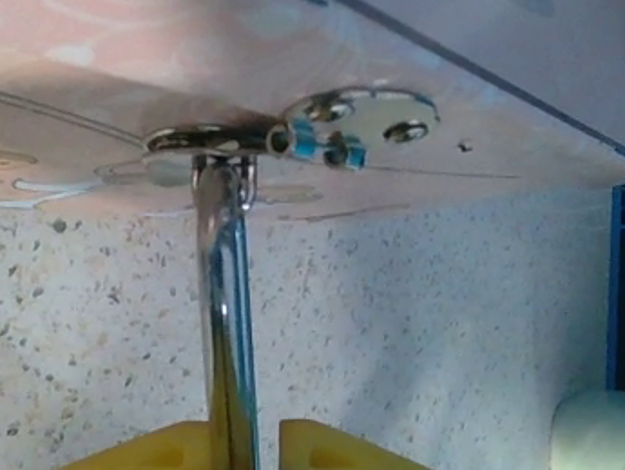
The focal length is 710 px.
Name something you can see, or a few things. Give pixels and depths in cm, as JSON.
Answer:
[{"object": "pink tin", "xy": [22, 4], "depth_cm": 4.4}]

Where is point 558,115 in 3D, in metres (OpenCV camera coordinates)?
(0.032, -0.016, 0.095)

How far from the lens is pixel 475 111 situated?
0.08 m

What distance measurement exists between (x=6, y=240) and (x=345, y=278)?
5.63 inches

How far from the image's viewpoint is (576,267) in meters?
0.54

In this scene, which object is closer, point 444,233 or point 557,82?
point 557,82

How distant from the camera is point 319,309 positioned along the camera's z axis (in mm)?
253

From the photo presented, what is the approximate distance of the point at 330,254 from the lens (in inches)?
10.18

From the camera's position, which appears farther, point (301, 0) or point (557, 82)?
point (557, 82)

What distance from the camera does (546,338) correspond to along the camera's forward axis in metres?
0.47

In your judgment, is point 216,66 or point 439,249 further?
point 439,249

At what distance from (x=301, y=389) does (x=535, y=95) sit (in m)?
0.17

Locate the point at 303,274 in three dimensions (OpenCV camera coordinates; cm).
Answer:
(-0.4, 1.3, 24.5)

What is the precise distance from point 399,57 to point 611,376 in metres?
0.65

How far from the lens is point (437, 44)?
66mm

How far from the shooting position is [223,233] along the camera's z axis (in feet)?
0.23

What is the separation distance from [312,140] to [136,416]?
0.13 metres

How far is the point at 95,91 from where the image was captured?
2.41 inches
